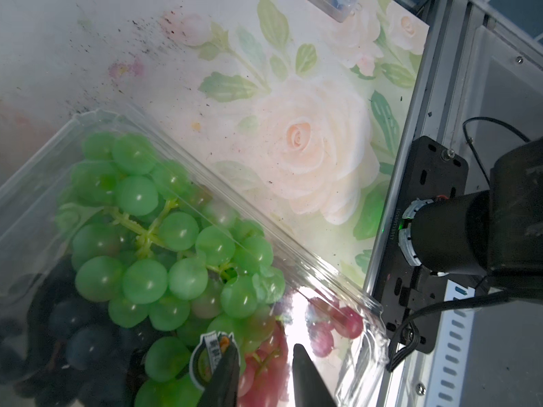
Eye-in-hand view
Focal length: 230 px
- gap fingertips the mixed grape box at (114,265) (inches): 2.9
